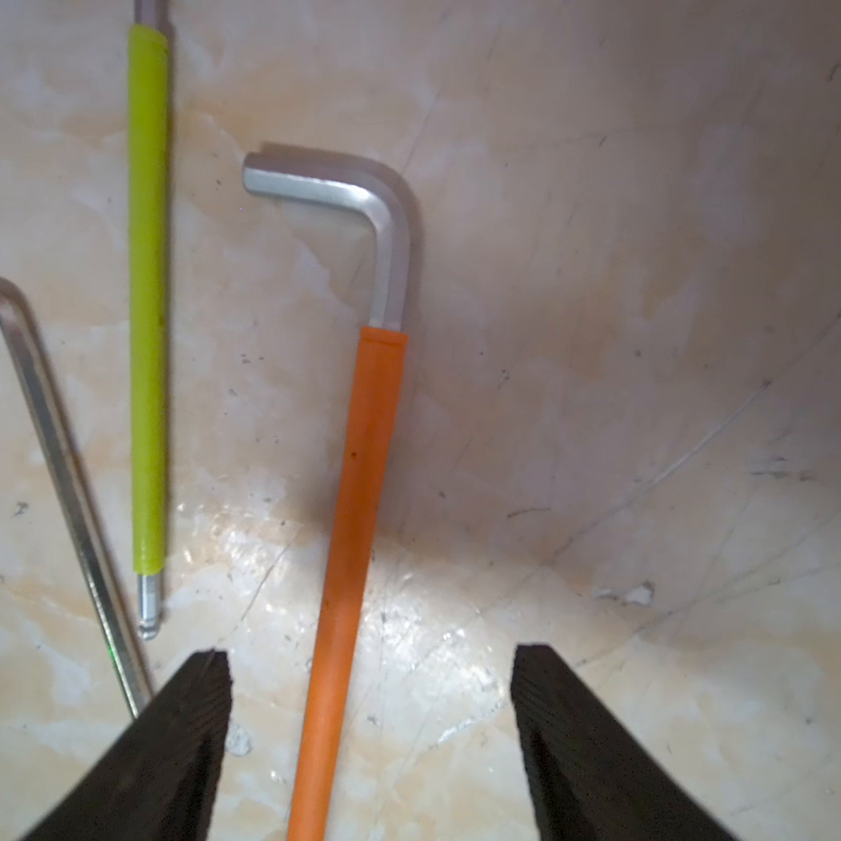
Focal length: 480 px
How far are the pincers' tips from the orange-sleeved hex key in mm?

108

